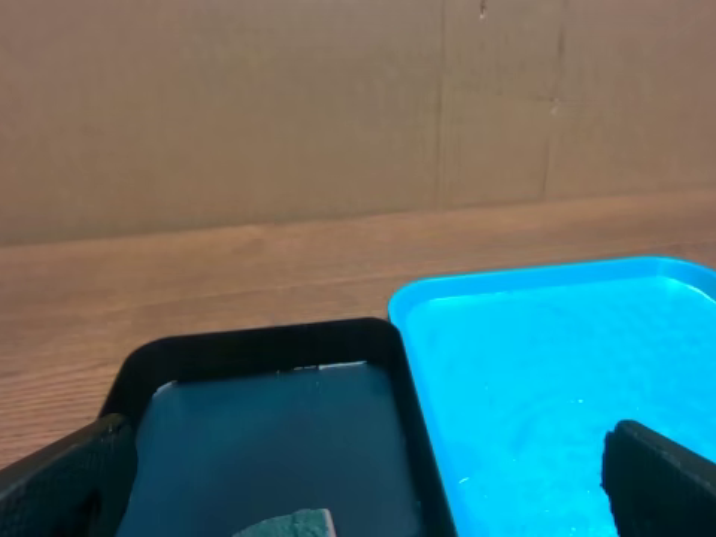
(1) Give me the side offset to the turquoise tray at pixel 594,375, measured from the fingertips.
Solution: 0.161 m right
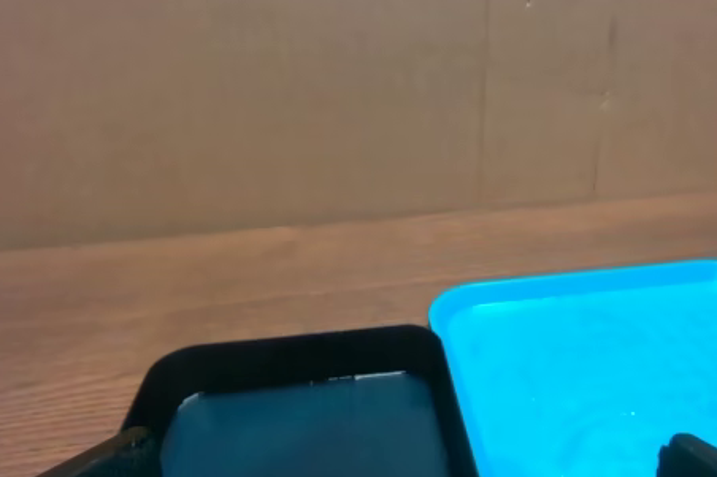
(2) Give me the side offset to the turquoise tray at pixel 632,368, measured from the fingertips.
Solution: 0.157 m right
